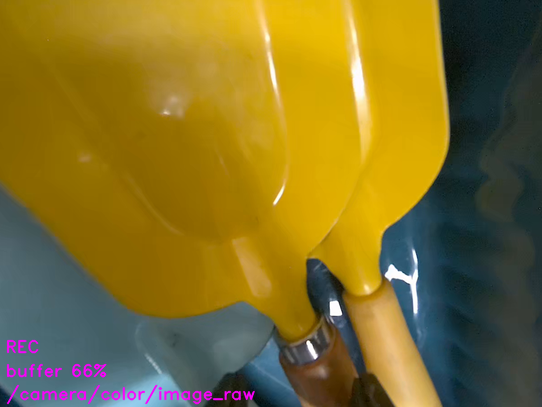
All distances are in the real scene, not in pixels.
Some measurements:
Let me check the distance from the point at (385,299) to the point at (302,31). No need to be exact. 7 cm.
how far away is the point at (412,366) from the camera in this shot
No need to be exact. 9 cm.
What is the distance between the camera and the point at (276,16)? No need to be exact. 7 cm.
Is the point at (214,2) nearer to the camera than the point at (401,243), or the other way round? The point at (214,2).
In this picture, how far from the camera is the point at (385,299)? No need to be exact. 9 cm.
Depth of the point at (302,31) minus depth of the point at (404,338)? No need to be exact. -3 cm.
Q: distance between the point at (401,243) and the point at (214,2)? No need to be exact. 9 cm.
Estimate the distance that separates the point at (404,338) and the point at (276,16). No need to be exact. 9 cm.
